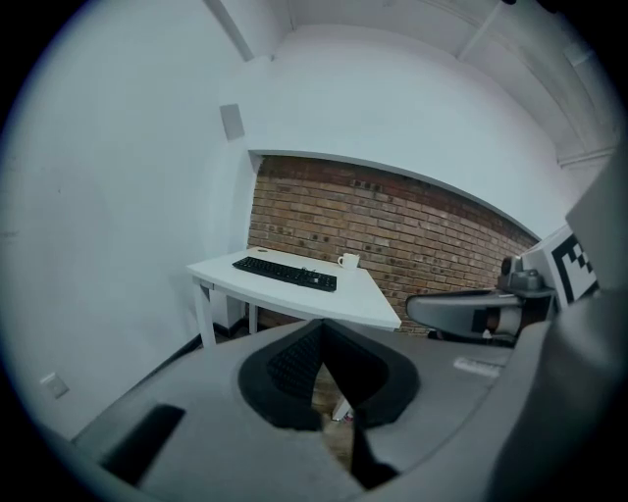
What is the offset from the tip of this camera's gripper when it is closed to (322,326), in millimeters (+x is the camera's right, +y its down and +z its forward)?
(-5, 2, -7)

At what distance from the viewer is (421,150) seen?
2.249ft

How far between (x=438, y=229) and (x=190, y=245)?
63.81 inches

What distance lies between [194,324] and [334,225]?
1193mm

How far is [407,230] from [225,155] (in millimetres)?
1324

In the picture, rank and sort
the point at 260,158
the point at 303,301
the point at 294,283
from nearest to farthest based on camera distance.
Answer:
the point at 303,301
the point at 294,283
the point at 260,158

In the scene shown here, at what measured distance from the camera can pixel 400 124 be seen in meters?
0.66

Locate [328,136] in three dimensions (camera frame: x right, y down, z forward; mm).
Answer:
(60, -679, 754)

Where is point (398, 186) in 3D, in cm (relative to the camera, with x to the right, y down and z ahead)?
(54.7, -43.8, 89.3)

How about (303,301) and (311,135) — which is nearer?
(303,301)

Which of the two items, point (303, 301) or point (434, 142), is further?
point (434, 142)

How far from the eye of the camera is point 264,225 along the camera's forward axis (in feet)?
3.39

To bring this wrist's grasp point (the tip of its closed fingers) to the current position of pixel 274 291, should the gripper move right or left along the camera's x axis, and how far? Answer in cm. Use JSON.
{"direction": "left", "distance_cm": 15.3}

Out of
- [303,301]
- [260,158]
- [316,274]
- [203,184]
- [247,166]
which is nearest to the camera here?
[303,301]

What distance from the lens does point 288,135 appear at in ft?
2.55

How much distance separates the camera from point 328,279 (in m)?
0.60

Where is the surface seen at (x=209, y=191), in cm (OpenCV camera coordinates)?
(-67.1, -36.9, 76.6)

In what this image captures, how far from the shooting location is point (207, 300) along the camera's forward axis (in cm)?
55.0

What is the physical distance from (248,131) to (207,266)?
0.89 metres

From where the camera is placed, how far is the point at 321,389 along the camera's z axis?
790 mm

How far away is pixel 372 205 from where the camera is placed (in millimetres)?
933

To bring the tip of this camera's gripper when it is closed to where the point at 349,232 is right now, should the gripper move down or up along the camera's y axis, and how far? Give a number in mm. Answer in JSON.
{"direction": "up", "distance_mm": 176}

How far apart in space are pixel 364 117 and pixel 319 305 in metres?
1.03

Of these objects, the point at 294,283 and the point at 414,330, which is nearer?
the point at 294,283

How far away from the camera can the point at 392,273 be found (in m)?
0.97

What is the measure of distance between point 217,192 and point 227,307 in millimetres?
825

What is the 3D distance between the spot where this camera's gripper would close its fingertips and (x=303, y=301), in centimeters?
35.6
